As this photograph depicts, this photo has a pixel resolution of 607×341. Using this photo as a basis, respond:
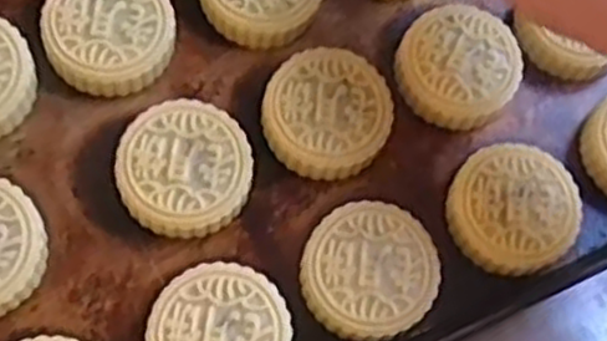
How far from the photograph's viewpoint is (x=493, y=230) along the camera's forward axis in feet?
1.596

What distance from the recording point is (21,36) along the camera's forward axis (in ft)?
1.636

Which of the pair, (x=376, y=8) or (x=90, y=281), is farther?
(x=376, y=8)

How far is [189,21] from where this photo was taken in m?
0.541

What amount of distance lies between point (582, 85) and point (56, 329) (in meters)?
0.336

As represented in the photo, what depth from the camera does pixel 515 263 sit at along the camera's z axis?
485 mm

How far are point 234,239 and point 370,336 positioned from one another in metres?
0.091

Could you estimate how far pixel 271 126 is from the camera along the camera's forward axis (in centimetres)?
50.4

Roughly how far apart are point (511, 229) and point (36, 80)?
273mm

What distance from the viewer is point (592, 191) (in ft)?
1.738

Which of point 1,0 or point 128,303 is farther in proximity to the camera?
point 1,0

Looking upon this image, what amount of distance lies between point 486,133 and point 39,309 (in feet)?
0.876

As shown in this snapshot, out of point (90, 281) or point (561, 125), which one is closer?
point (90, 281)

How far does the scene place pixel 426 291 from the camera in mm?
469

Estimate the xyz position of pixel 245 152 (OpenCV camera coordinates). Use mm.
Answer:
(-31, -10, 487)

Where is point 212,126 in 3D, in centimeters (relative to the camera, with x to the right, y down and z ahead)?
(-4.9, -2.4, 49.0)

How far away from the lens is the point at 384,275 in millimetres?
468

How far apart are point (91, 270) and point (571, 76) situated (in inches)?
11.93

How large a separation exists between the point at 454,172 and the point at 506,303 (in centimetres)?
8.0

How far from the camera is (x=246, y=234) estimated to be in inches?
19.49

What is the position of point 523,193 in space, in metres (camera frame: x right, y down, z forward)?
(0.120, 0.013, 0.493)
